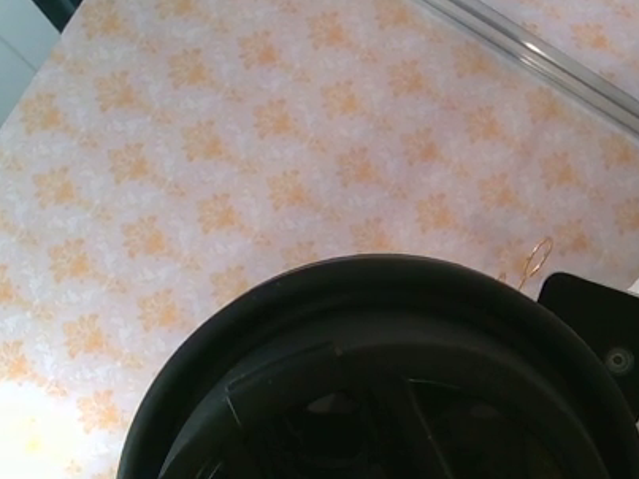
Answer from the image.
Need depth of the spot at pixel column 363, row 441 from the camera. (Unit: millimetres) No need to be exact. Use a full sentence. In camera coordinates, the spot at pixel column 363, row 441 has a depth of 88 millimeters.
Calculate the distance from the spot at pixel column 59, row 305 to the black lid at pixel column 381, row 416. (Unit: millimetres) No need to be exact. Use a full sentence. A string stretched from the spot at pixel column 59, row 305 to the black lid at pixel column 381, row 416 would measure 775 millimeters.
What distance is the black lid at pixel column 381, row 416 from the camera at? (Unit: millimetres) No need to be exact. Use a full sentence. The camera sees the black lid at pixel column 381, row 416 at a depth of 86 millimeters.
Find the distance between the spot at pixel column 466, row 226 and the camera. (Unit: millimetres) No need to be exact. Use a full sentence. The distance between the lens and the spot at pixel column 466, row 226 is 821 millimeters.
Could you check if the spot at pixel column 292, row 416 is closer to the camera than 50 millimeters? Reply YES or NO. NO
